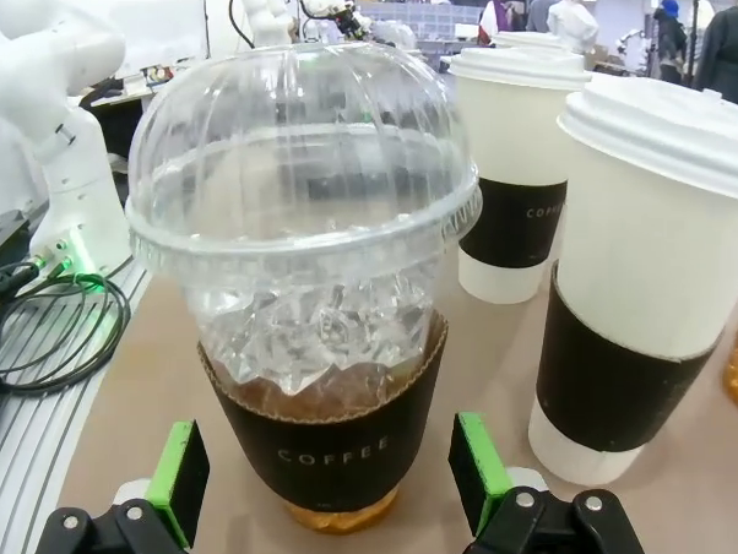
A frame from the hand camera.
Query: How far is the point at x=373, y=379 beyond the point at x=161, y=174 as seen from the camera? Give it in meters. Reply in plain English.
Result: The point at x=373, y=379 is farther by 0.027 m.
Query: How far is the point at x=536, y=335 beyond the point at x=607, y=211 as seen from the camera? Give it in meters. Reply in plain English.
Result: The point at x=536, y=335 is farther by 0.155 m.
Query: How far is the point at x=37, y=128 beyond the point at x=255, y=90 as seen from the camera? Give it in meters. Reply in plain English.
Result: The point at x=37, y=128 is farther by 0.379 m.
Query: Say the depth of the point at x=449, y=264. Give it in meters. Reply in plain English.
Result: Depth: 0.351 m.
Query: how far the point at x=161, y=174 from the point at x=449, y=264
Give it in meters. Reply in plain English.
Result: approx 0.287 m
